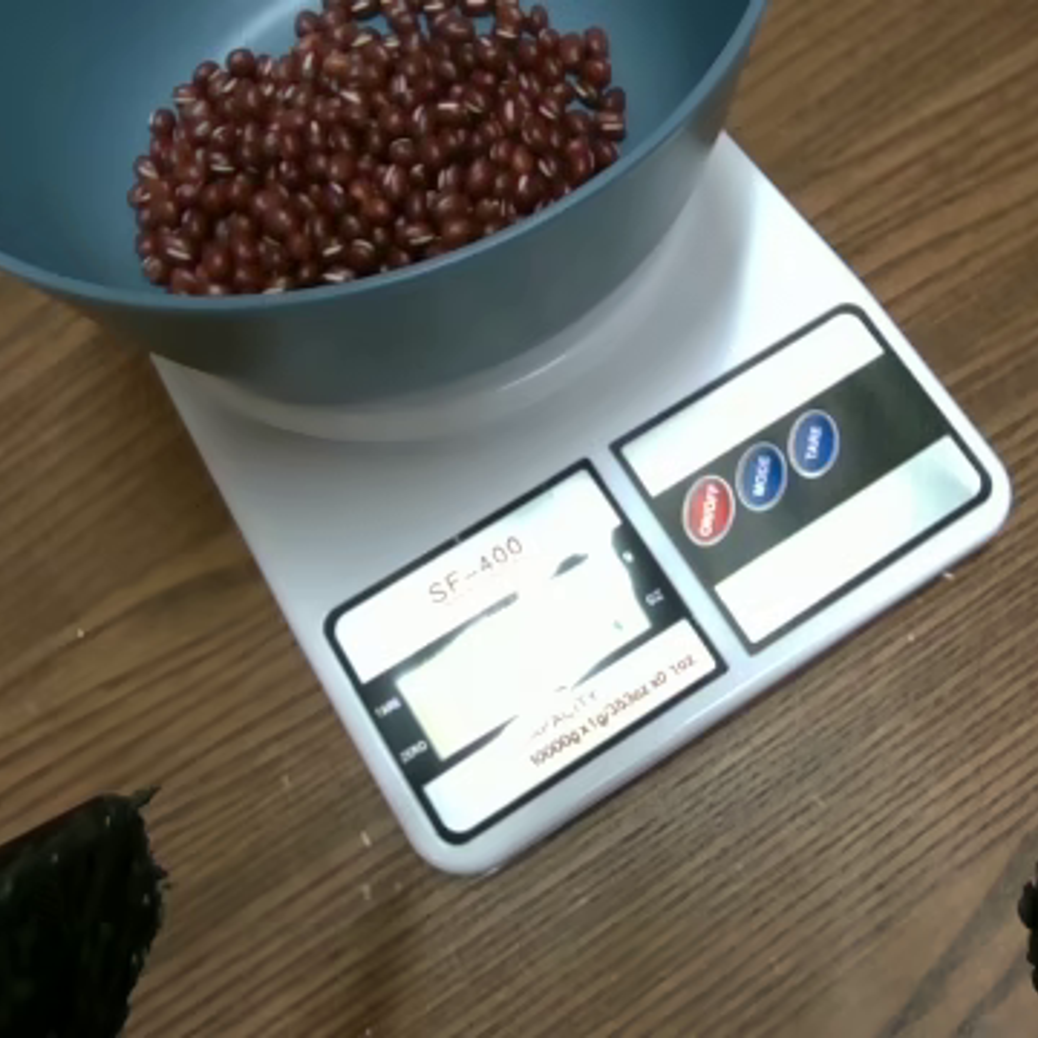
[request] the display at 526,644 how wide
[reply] 6.8 cm
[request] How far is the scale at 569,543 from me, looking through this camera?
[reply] 20.5 cm
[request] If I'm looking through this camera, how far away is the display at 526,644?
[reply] 19.9 cm
